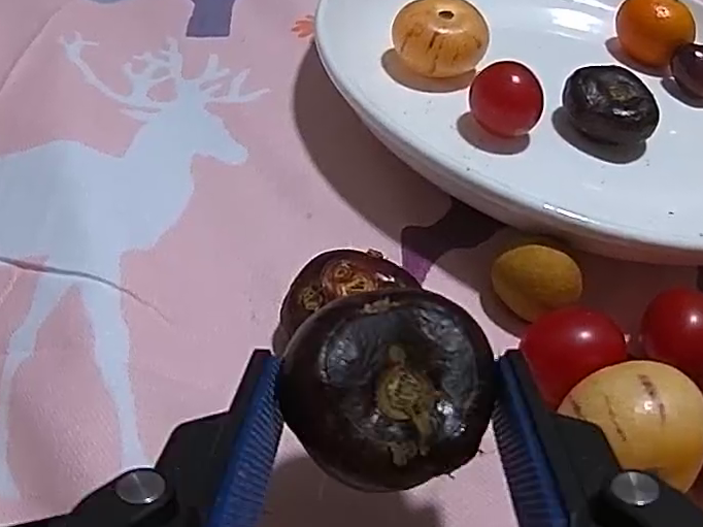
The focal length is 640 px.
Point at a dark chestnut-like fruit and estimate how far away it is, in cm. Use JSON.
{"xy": [386, 377], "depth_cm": 10.8}
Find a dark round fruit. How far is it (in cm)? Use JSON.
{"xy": [609, 102], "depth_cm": 24.7}
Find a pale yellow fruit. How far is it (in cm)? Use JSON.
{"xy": [649, 409], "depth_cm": 13.1}
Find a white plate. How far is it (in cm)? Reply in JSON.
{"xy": [672, 205], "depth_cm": 23.7}
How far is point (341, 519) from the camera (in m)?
0.143
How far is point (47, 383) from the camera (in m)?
0.148
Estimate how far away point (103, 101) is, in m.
0.252
